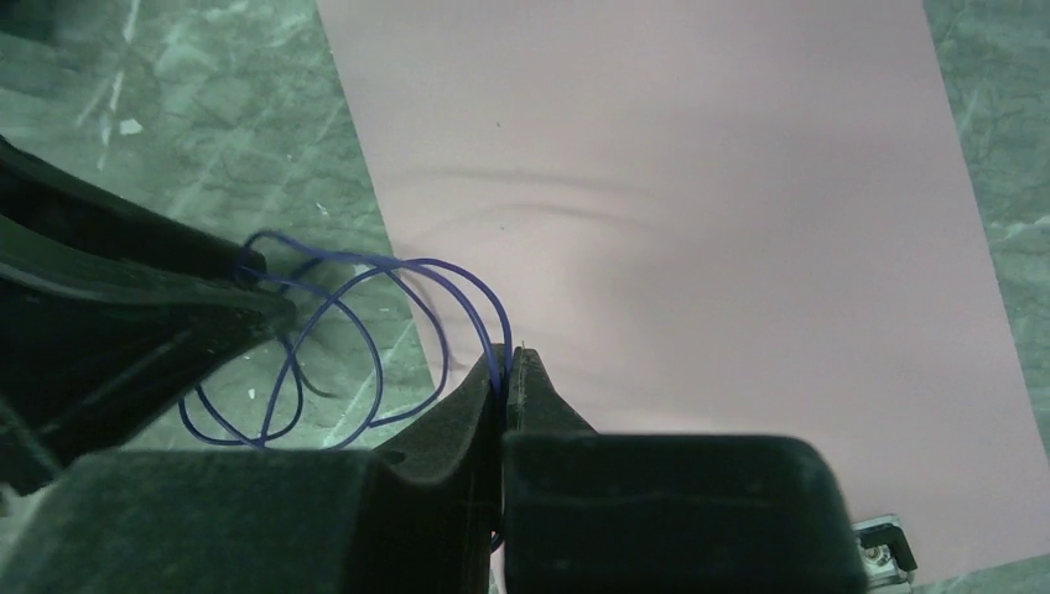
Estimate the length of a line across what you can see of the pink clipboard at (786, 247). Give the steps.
Actual span ≈ 18.1 cm
Edges: (513, 323), (973, 196)
Apparent span = √((973 - 513)² + (323 - 196)²) = 477 px
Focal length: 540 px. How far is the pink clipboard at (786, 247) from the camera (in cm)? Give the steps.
Depth = focal length · actual span / apparent span = 540 · 18.1 / 477 = 20.5 cm
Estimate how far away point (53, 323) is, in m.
0.130
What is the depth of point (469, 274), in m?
0.210
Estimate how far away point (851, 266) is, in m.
0.204
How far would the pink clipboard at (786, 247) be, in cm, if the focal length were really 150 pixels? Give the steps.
Depth = focal length · actual span / apparent span = 150 · 18.1 / 477 = 5.7 cm
